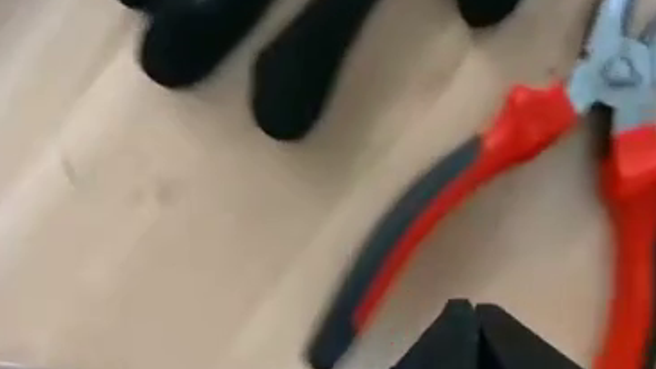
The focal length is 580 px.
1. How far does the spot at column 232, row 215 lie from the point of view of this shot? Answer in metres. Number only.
0.187
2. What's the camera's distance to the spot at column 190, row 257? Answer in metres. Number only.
0.189
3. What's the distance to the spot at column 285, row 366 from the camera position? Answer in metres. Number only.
0.182
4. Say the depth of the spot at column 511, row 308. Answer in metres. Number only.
0.169
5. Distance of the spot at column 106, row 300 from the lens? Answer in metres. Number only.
0.193
